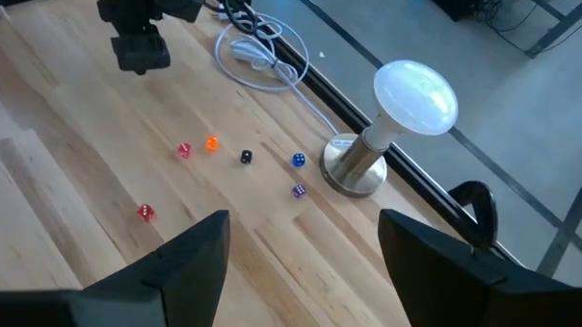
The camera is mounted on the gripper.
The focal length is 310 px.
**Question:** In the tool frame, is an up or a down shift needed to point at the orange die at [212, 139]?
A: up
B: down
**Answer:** B

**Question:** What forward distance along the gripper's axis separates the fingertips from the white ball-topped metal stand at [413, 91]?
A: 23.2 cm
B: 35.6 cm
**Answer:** A

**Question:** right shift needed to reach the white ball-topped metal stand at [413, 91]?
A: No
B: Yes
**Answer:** B

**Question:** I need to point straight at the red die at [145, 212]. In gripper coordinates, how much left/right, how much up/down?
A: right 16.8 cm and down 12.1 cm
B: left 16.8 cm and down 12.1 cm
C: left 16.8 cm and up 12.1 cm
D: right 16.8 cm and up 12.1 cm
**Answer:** B

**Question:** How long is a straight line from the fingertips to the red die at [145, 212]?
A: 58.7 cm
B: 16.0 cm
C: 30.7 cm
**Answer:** C

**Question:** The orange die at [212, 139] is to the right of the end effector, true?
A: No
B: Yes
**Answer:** A

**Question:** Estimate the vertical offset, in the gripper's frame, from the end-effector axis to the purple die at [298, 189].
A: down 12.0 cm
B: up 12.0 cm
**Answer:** A

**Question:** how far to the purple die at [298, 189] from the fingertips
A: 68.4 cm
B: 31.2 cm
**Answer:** B

